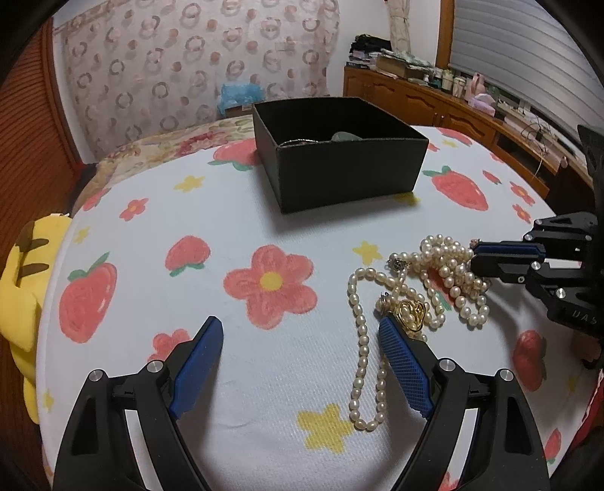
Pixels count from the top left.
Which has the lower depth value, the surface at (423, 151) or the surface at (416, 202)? the surface at (423, 151)
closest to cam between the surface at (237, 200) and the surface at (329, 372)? the surface at (329, 372)
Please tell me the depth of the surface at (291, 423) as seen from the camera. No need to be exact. 9 cm
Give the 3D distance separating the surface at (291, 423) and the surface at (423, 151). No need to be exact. 21 cm
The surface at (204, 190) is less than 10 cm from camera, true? no
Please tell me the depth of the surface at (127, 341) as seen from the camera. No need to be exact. 11 cm
